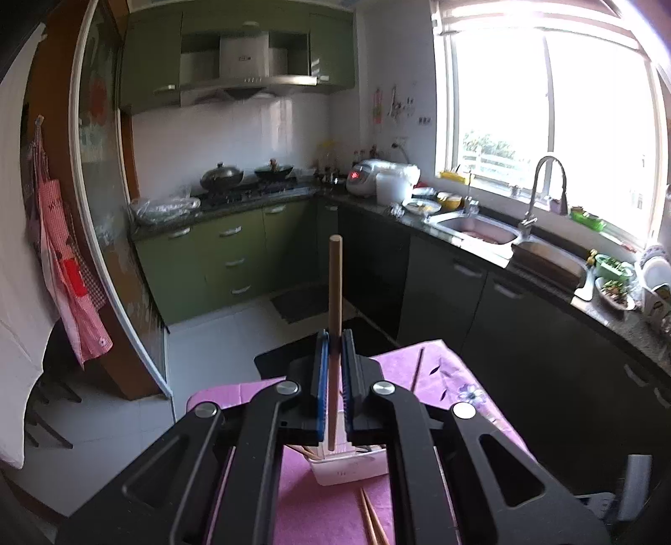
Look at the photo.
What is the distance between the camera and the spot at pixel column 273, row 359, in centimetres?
145.6 cm
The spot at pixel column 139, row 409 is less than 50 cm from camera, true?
No
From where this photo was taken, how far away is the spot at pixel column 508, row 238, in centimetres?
102.7 cm
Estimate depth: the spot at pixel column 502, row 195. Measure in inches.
44.4 in
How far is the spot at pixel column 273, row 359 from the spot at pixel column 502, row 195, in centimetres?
160.8 cm
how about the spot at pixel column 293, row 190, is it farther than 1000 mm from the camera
Yes
